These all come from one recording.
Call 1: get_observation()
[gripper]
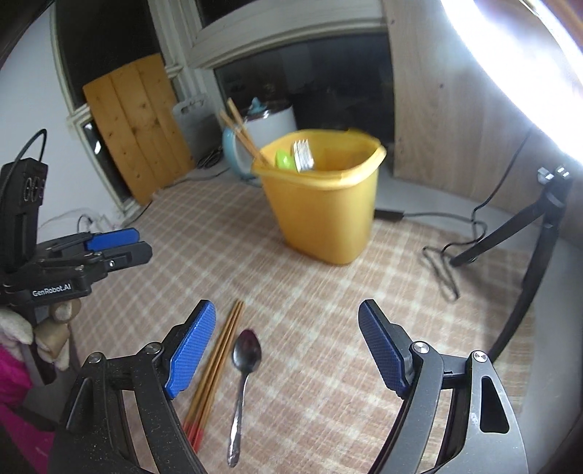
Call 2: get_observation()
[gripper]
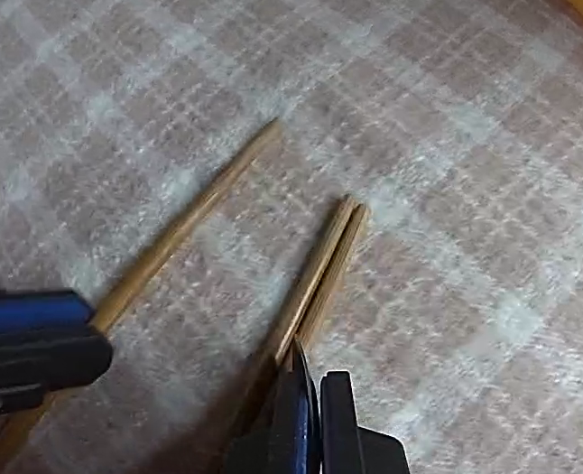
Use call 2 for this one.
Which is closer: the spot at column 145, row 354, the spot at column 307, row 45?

It's the spot at column 145, row 354.

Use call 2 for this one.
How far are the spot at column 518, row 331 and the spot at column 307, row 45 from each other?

About 112 mm.

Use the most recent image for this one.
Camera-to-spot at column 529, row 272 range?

139 mm.

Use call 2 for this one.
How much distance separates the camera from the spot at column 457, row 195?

The camera is 150 mm from the spot at column 457, row 195.

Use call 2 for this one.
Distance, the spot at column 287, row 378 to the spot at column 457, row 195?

71 mm or so.

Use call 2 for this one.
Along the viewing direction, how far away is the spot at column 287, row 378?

I'd say 118 mm.

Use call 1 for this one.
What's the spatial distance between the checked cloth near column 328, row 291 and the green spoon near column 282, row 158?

Around 183 mm, point to point.

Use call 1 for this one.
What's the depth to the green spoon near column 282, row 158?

It's about 286 mm away.

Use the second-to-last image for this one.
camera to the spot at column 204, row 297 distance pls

The camera is 300 mm from the spot at column 204, row 297.

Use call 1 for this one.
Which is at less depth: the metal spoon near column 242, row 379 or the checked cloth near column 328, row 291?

The metal spoon.

